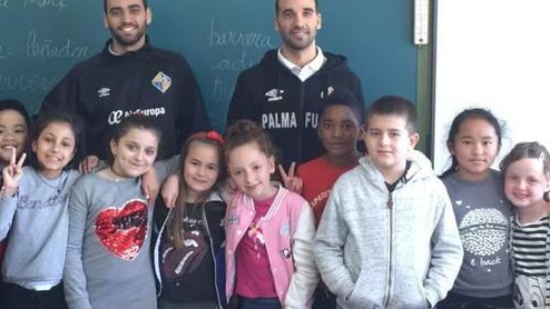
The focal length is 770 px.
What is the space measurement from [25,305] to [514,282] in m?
1.72

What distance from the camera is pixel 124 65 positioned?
3.14 m

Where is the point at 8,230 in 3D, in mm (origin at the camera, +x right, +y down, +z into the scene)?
(-923, 264, 2623)

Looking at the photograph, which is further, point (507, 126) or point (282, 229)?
point (507, 126)

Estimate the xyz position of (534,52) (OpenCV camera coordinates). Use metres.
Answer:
(1.12, -0.44, 3.43)

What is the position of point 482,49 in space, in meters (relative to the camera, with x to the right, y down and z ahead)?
(0.89, -0.46, 3.42)

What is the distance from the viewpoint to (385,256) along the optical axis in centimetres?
257

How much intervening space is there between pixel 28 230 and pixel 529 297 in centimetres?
174

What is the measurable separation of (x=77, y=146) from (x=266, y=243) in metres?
0.78

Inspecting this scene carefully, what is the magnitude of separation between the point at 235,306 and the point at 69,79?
1167mm

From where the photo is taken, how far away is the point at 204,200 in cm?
274

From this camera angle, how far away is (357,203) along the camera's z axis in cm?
261

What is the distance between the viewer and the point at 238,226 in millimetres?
2695

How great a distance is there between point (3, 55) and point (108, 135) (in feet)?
2.50

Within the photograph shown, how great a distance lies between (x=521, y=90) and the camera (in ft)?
11.3

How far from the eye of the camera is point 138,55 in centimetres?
315

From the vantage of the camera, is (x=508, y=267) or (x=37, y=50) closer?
(x=508, y=267)

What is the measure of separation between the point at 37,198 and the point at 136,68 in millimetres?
737

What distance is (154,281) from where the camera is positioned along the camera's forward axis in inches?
106

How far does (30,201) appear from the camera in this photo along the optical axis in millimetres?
2652

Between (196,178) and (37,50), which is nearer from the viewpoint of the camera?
(196,178)
